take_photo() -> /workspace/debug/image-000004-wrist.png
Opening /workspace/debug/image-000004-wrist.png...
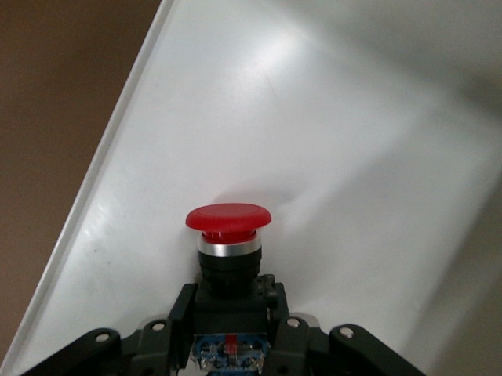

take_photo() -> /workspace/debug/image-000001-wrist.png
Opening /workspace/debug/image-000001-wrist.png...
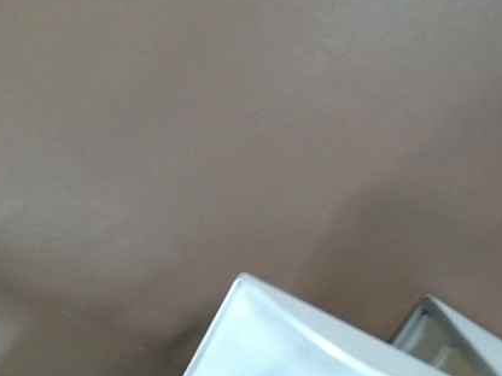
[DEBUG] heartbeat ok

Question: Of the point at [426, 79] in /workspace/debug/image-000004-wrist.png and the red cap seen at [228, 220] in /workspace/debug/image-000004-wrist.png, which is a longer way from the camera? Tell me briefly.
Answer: The point at [426, 79] in /workspace/debug/image-000004-wrist.png sits farther back.

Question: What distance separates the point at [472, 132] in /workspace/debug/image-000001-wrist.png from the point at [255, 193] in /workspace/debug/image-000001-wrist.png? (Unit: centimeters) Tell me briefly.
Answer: The distance is about 21 centimeters.

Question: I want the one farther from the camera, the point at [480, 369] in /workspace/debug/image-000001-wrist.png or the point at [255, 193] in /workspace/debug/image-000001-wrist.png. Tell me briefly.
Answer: The point at [255, 193] in /workspace/debug/image-000001-wrist.png is the farther one.

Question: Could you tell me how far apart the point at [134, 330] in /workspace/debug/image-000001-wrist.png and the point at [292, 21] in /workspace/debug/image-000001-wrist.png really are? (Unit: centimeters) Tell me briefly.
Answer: 34 centimeters

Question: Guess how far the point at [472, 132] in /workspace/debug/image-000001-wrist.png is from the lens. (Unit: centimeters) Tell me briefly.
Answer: I'd estimate 42 centimeters.

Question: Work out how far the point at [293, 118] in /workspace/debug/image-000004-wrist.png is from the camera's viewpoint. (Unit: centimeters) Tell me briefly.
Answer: 16 centimeters.

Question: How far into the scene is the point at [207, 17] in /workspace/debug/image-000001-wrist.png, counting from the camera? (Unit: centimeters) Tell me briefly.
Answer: Around 44 centimeters.

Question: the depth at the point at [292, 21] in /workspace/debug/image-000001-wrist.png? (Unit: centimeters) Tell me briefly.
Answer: Approximately 43 centimeters.

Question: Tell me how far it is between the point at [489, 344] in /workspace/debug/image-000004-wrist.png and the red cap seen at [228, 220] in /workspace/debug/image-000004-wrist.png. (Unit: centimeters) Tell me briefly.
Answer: They're about 16 centimeters apart.

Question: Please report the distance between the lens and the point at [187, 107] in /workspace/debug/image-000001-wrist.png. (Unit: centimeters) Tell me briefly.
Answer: 45 centimeters.

